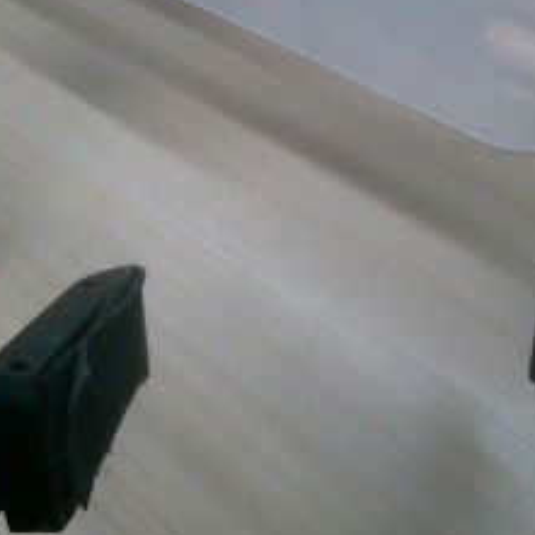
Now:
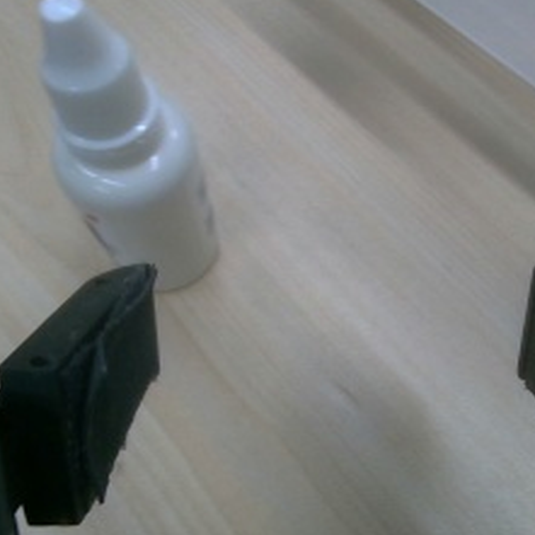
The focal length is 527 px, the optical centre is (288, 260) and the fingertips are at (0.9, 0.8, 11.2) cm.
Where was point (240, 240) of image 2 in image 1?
[7, 267]
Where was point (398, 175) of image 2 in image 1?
[169, 168]
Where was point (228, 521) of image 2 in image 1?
out of view
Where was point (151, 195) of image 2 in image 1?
out of view
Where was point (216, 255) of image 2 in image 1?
out of view
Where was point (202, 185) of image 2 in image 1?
out of view
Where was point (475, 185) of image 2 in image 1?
[249, 160]
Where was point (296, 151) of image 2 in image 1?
[62, 165]
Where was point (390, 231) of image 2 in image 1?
[164, 224]
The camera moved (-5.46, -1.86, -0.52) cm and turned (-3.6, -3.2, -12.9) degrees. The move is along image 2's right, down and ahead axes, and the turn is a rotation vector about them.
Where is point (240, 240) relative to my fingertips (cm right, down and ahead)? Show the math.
Match in image 1: (7, 267)
Lens distortion: small
With the camera's turn undone = (7, 267) rotated by (3.6, 3.2, 12.9) degrees = (51, 176)
Parallax in x = 51 − 240 = -189 px
Pixels from centre = 51 − 288 = -237 px
Depth = (focal length × move right − pixels from centre × move ahead) / parallax = (527 × (-5.46) − (-237) × (-0.52)) / (-189) = (-2877.42 − 123.24) / (-189) = -3000.66 / (-189) = 15.9 cm
Right of the camera = (x − centre x) × depth / focal length = (240 − 288) × 15.9 / 527 = -1.4 cm
Down from the camera = (y − centre y) × depth / focal length = (240 − 260) × 15.9 / 527 = -0.6 cm
From the fingertips = (right, down, depth) − fingertips = (-1.4, -0.6, 15.9) − (0.9, 0.8, 11.2) = (-2.3, -1.4, 4.7) cm
Between the fingers? no
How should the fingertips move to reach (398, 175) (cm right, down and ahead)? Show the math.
Match in image 1: (169, 168)
Lens distortion: small
With the camera's turn undone = (169, 168) rotated by (3.6, 3.2, 12.9) degrees = (225, 114)
Parallax in x = 225 − 398 = -173 px
Pixels from centre = 225 − 288 = -63 px
Depth = (focal length × move right − pixels from centre × move ahead) / parallax = (527 × (-5.46) − (-63) × (-0.52)) / (-173) = (-2877.42 − 32.76) / (-173) = -2910.18 / (-173) = 16.8 cm
Right of the camera = (x − centre x) × depth / focal length = (398 − 288) × 16.8 / 527 = 3.5 cm
Down from the camera = (y − centre y) × depth / focal length = (175 − 260) × 16.8 / 527 = -2.7 cm
From the fingertips = (right, down, depth) − fingertips = (3.5, -2.7, 16.8) − (0.9, 0.8, 11.2) = (2.6, -3.5, 5.6) cm
Between the fingers? no
